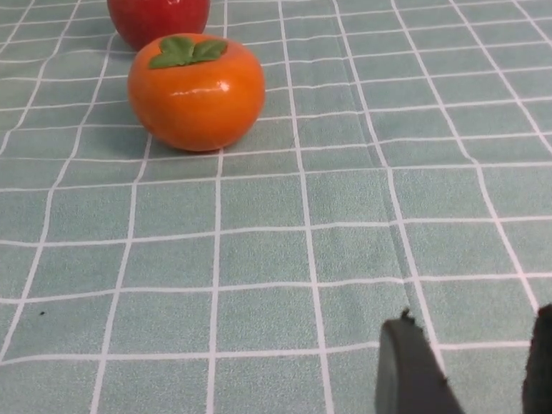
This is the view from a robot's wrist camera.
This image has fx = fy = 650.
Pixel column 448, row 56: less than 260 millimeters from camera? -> no
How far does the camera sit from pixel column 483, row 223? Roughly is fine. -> ~336 millimeters
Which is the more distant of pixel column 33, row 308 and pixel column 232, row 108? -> pixel column 232, row 108
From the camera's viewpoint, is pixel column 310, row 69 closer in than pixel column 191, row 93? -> no
